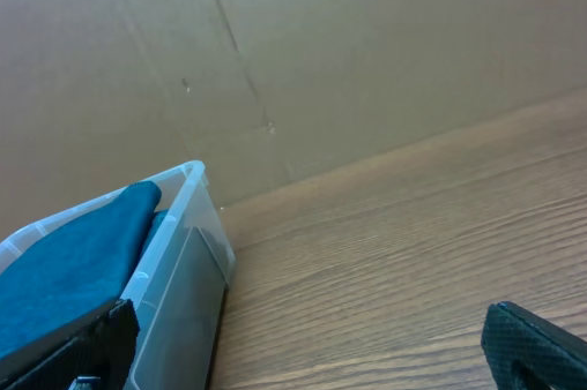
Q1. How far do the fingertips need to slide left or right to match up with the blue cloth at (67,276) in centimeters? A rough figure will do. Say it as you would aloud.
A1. left by twenty-three centimetres

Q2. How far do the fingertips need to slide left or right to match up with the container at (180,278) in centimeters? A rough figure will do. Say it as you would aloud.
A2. left by eleven centimetres

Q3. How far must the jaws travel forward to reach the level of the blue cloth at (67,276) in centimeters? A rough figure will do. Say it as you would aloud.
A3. twenty-one centimetres

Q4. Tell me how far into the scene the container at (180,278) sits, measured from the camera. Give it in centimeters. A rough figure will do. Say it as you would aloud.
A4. thirty-three centimetres

